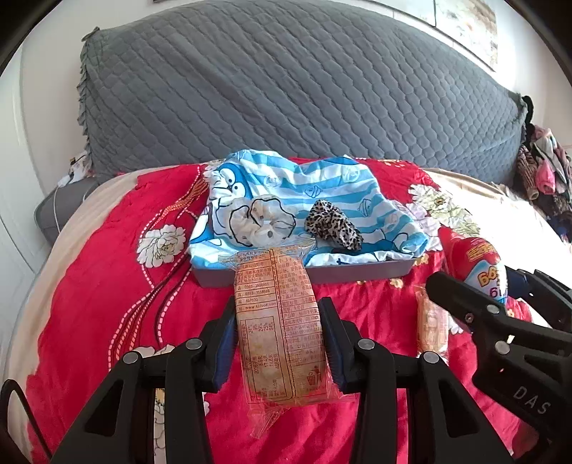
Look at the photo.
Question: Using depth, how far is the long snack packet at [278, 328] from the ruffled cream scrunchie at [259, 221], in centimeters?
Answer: Around 25.0 centimeters.

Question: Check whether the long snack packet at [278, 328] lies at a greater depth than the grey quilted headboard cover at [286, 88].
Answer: Nope.

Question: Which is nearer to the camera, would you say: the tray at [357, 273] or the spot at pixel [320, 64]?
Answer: The tray at [357, 273].

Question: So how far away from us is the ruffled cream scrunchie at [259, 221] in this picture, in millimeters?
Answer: Around 330 millimeters.

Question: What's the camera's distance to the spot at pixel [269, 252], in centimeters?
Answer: Around 11.5 centimeters.

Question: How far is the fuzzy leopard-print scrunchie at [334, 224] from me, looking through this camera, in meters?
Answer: Around 0.297 meters.

